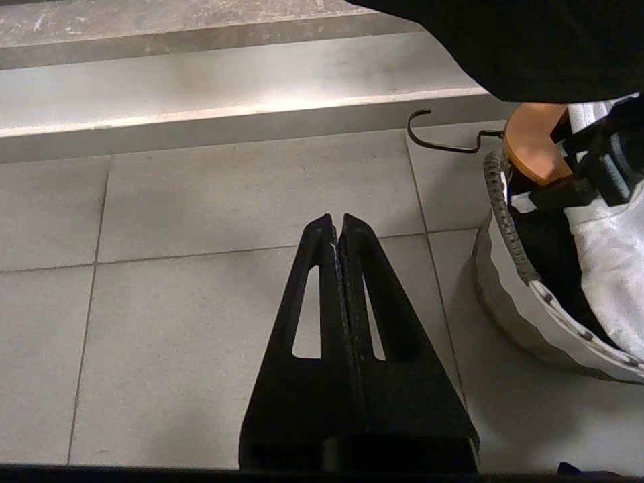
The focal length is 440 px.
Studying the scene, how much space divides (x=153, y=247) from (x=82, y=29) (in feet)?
1.160

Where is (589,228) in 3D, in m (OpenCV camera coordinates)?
(0.255, -0.012, 0.429)

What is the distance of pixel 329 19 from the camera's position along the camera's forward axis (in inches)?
24.99

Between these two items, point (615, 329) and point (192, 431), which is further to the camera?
point (192, 431)

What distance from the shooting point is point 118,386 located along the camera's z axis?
2.168 feet

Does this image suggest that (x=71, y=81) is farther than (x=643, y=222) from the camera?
Yes

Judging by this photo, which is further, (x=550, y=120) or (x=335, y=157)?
(x=335, y=157)

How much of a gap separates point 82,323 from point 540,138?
708mm

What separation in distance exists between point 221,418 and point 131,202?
1.403 feet

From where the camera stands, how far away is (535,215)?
475 millimetres

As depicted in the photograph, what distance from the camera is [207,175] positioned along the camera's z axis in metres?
0.831

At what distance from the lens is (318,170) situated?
840 millimetres

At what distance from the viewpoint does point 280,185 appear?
82.5 cm

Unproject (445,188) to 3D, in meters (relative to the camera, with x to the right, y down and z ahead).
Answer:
(0.227, -0.099, 0.824)

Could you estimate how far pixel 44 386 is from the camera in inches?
25.92

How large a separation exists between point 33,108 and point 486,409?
88.9 cm

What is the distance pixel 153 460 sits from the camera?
615 mm

